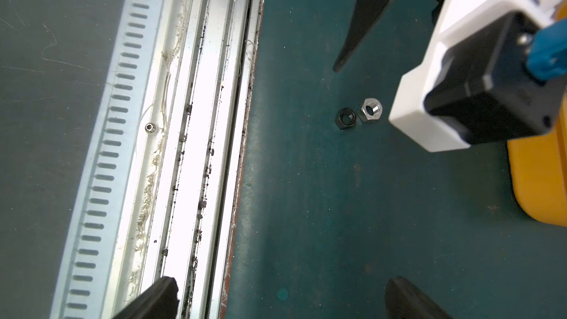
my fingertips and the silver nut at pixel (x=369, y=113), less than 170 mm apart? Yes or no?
no

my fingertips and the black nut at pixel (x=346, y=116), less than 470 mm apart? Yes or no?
yes

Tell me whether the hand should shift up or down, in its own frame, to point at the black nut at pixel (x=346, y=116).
up

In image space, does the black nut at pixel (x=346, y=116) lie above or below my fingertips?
above

